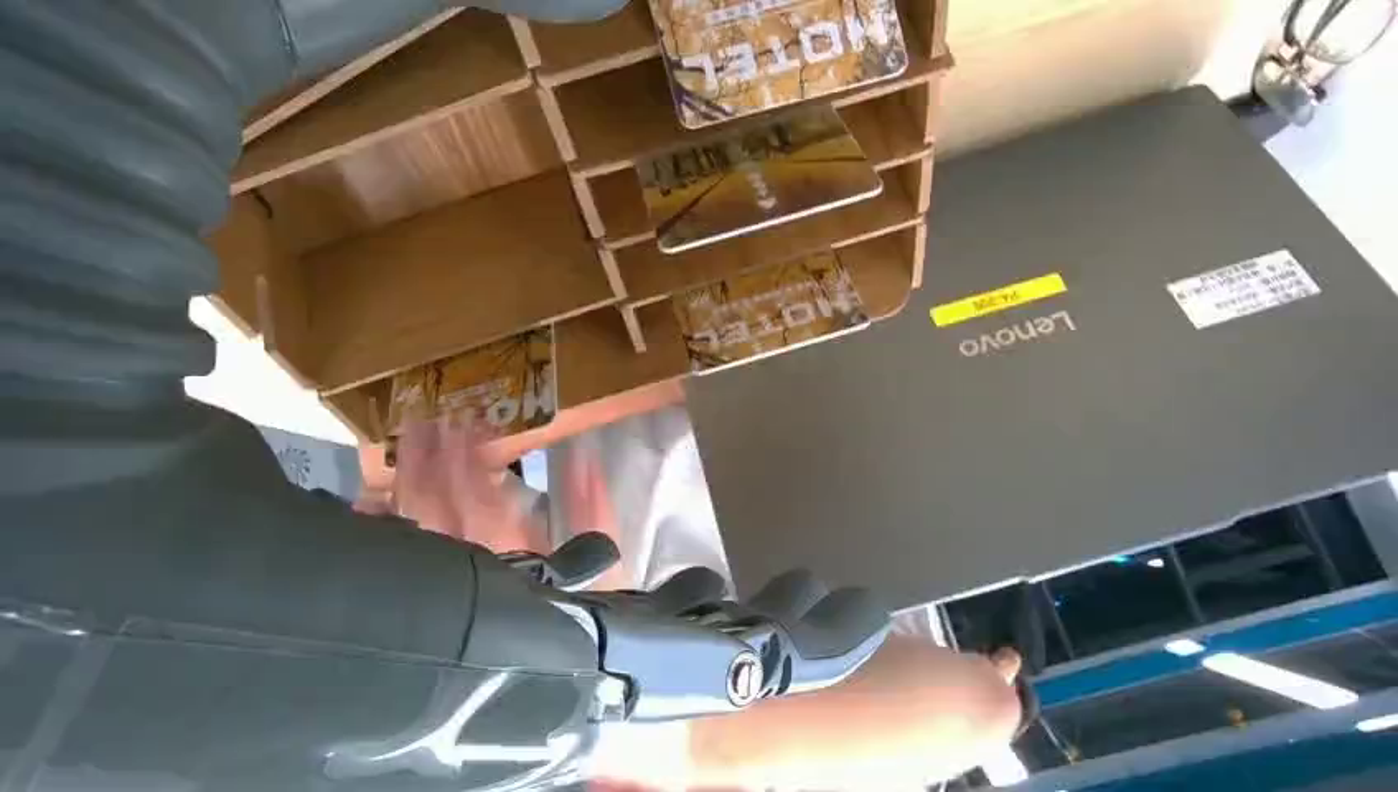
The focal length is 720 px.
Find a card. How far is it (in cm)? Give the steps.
Location: (783, 169)
Endpoints: (646, 208), (858, 146)
Size in the image = √((858 - 646)² + (208 - 146)²) = 221 px
True size ≈ 5.3 cm
Depth = focal length × true size / size in the image = 720 × 5.3 / 221 = 17.3 cm
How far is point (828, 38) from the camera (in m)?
0.158
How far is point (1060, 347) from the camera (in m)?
0.355
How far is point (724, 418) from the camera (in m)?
0.374
